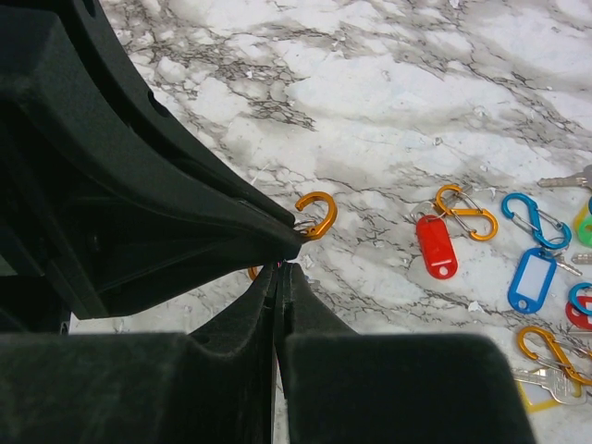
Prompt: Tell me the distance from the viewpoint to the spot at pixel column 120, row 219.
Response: 11.1 cm

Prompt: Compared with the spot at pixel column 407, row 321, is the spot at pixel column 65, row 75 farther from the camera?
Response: no

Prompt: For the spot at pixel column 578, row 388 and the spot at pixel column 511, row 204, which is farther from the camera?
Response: the spot at pixel column 511, row 204

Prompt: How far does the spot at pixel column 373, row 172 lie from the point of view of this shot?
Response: 29.7 cm

